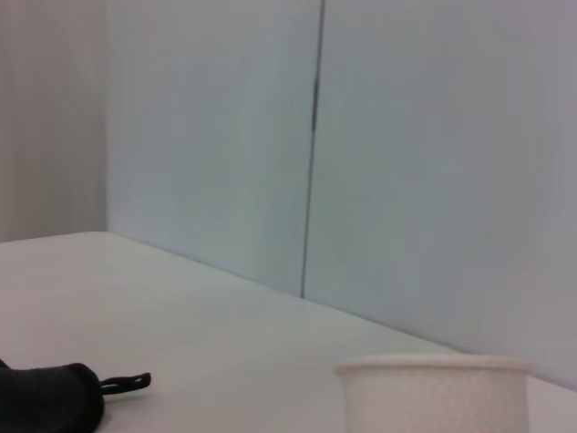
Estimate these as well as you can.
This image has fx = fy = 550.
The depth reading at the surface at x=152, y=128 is 0.72m.
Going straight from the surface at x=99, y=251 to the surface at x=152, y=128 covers 0.17m.
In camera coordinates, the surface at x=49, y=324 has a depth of 0.48m.
